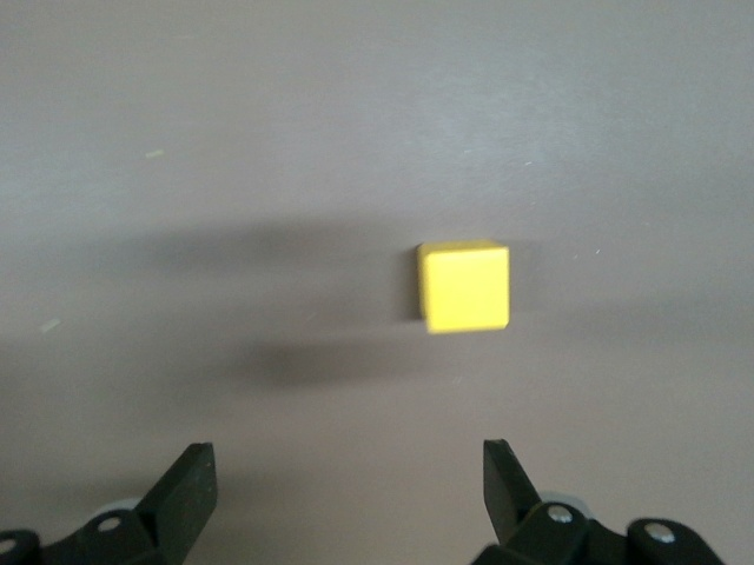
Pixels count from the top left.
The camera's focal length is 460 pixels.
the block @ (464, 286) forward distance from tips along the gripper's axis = 0.12 m.
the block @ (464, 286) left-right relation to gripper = Right.
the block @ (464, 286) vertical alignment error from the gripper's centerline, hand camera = Up 0.04 m.
